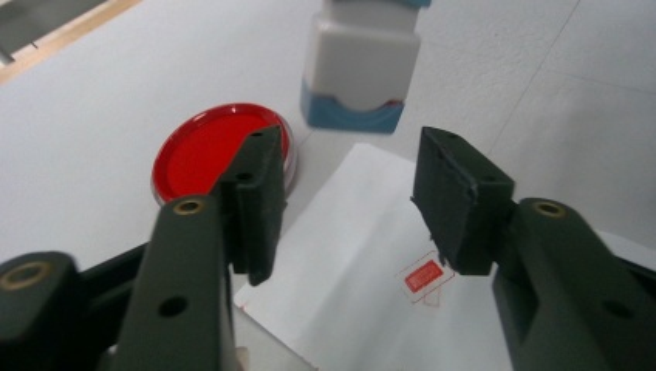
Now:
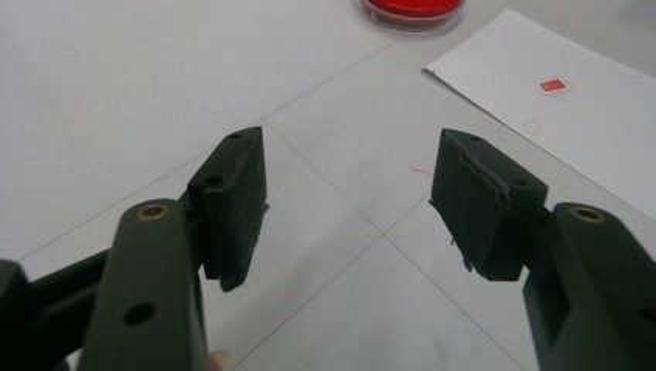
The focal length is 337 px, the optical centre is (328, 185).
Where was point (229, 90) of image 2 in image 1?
out of view
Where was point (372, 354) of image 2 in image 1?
out of view
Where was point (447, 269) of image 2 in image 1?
out of view
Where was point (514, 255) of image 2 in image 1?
on the gripper
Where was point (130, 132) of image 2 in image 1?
out of view
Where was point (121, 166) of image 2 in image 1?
out of view
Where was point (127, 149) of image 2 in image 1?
out of view
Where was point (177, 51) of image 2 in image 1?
out of view
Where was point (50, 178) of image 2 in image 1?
out of view
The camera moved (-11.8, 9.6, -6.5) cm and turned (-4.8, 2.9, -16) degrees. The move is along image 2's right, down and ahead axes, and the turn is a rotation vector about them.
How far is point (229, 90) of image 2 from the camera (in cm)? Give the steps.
Same point in image 1: out of view, so can't triangulate
Depth by eye ≈ 19.7 cm
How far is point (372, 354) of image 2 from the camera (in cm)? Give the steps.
Same point in image 1: out of view, so can't triangulate
Depth by eye ≈ 12.5 cm
